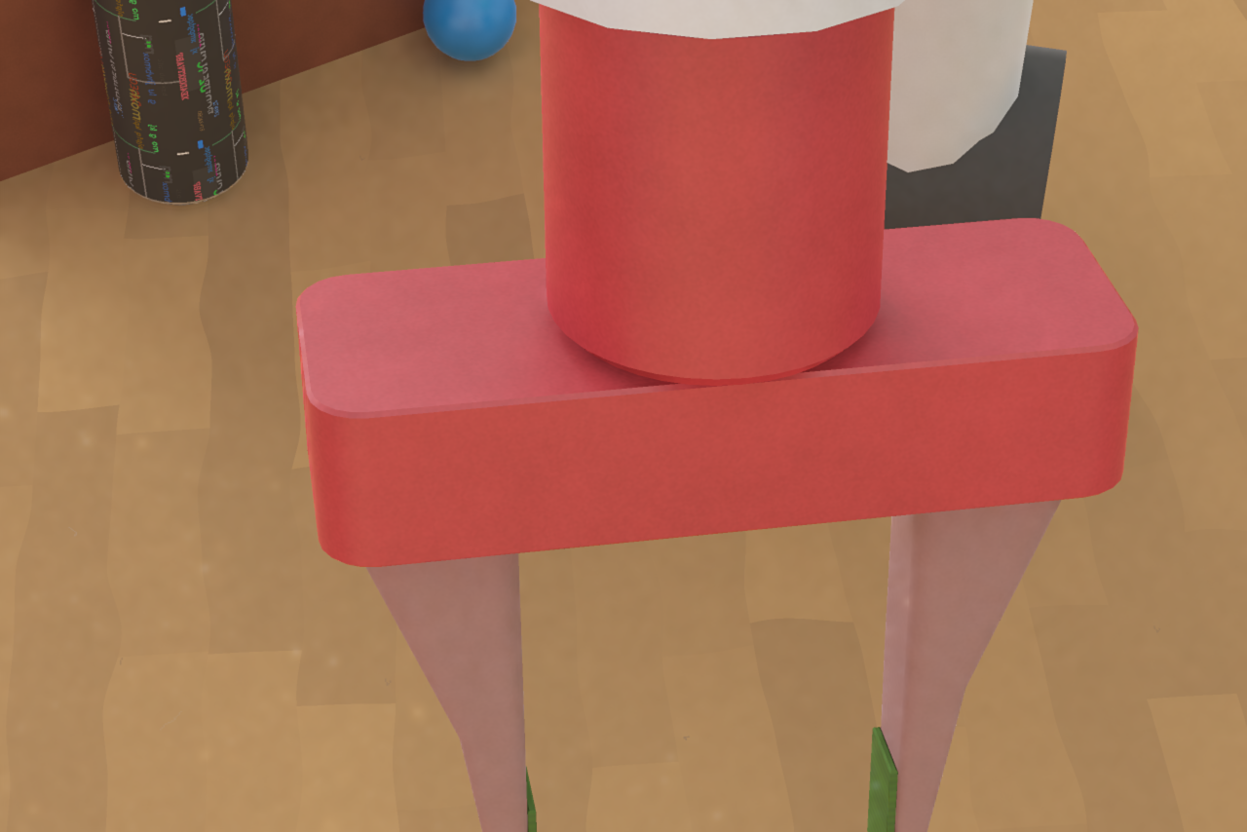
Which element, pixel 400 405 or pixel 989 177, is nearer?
pixel 400 405

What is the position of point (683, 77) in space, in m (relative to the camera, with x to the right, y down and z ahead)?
(0.009, -0.050, 0.400)

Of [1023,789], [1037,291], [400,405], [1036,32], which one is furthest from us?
[1036,32]

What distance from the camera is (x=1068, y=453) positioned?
1.477 feet

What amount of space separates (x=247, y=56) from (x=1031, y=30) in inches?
13.38

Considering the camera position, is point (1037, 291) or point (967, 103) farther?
point (967, 103)

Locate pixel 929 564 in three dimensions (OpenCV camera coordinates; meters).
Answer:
(0.054, 0.026, 0.474)

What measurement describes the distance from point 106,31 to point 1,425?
0.156m

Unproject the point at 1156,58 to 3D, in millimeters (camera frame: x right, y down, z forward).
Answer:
(231, -155, 1168)

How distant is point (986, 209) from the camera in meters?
0.945

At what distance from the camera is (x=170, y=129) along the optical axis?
3.479 feet

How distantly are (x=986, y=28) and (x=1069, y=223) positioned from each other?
0.216m

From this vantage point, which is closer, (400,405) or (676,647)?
(400,405)

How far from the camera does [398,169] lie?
3.650 feet

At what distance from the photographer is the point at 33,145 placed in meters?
1.100

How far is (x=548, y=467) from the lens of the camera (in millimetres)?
435

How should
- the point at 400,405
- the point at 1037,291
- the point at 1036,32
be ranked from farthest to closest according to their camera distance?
the point at 1036,32, the point at 1037,291, the point at 400,405

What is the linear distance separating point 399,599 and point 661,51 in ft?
0.370

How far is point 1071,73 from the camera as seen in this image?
116.1 centimetres

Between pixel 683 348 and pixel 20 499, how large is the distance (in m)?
0.609

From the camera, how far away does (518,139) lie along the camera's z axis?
44.33 inches

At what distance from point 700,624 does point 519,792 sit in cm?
46.7

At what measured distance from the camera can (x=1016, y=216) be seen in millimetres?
944
